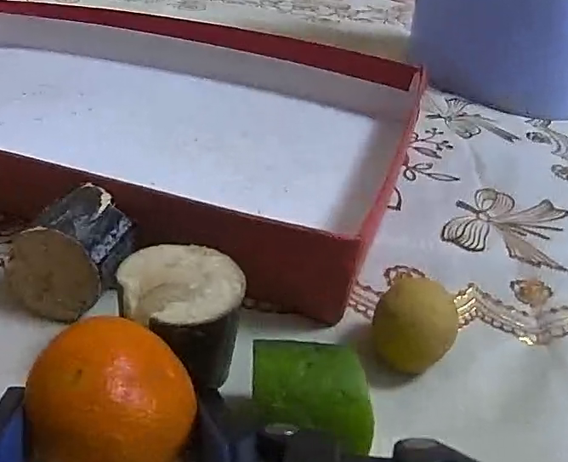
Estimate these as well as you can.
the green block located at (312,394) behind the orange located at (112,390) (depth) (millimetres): 35
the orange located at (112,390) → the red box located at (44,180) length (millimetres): 127
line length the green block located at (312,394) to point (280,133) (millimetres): 198
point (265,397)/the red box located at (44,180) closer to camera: point (265,397)
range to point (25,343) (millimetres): 184
